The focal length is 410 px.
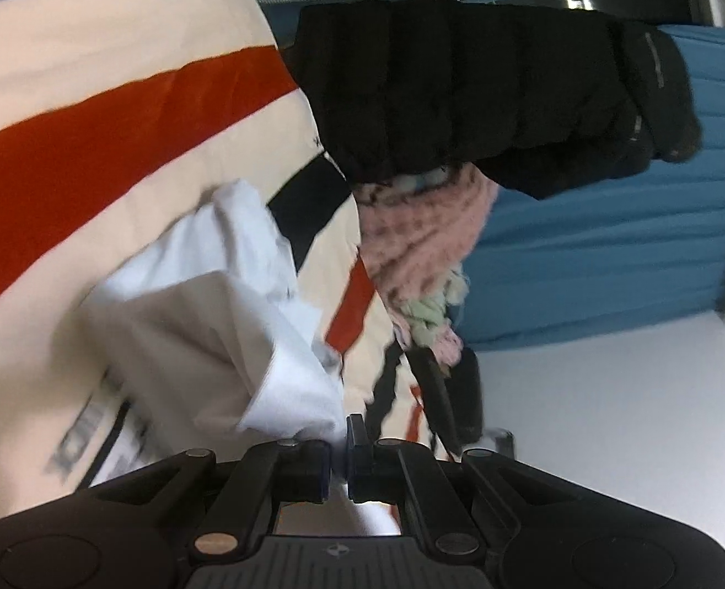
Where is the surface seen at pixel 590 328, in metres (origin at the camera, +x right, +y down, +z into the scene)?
(1.310, 0.173, 2.104)

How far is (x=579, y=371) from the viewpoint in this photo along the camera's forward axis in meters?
1.99

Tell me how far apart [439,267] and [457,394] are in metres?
0.89

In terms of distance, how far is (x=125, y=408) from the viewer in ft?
0.73

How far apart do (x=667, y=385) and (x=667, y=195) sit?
96.6cm

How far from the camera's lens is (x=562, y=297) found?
2016 mm

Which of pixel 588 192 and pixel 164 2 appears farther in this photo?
pixel 588 192

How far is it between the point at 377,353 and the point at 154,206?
0.54 meters

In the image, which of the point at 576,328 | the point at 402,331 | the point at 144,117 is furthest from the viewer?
the point at 576,328

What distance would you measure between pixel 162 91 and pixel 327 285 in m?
0.33

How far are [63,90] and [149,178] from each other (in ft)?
0.34

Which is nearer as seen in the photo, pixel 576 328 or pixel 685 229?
pixel 685 229

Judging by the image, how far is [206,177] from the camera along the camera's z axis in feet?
1.13

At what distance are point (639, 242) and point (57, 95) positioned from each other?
2214 mm

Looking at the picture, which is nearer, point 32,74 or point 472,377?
point 32,74

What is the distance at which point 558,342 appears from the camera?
2.18 metres

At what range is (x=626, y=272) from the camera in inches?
72.55

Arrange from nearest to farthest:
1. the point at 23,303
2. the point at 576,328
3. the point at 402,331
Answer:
the point at 23,303, the point at 402,331, the point at 576,328

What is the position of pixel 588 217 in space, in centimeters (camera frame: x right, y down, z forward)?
(105.9, -37.6, 170.9)

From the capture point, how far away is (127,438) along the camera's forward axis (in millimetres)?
218

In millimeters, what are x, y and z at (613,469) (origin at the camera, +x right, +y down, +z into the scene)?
(1168, 768, 1516)

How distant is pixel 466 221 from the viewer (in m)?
1.25

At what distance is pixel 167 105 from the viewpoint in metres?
0.30
